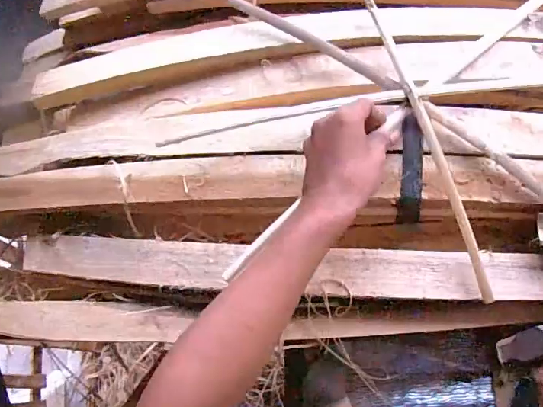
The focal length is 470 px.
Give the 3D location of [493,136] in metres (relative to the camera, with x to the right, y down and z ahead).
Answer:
(0.222, -0.075, 0.439)

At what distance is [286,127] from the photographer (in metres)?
0.495

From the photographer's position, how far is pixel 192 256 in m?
0.515

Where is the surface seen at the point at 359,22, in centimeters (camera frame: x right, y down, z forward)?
(9.4, -21.9, 52.5)

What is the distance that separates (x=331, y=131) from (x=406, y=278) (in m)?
0.171

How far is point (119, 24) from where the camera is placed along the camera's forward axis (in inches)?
25.25

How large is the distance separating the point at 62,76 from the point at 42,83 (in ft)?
0.115

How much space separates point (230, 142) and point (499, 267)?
12.25 inches

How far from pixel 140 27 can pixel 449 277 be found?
0.531 m

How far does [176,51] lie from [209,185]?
175 millimetres

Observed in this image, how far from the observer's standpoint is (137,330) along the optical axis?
1.728 feet

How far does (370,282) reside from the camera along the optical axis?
0.458m

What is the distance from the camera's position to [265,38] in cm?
51.3

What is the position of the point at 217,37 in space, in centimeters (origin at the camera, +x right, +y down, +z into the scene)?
(-7.0, -19.6, 52.9)

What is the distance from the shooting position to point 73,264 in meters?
0.551

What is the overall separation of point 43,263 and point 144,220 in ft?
0.542

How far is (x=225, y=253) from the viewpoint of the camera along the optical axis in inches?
20.13

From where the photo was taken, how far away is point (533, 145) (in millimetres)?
428
